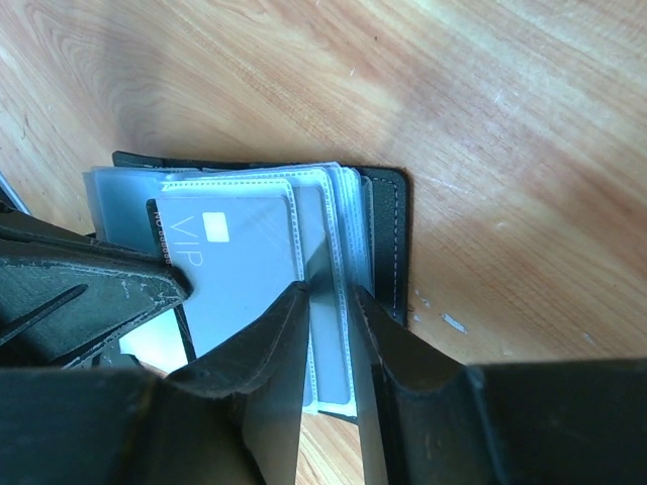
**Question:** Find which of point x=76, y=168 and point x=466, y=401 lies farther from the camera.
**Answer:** point x=76, y=168

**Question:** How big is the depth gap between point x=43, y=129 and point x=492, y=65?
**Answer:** approx. 18.7 cm

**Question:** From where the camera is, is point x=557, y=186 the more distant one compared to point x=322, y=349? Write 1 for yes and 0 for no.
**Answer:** 0

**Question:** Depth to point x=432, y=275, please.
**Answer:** approx. 13.6 cm

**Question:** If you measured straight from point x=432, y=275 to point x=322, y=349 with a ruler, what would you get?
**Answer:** approx. 5.1 cm

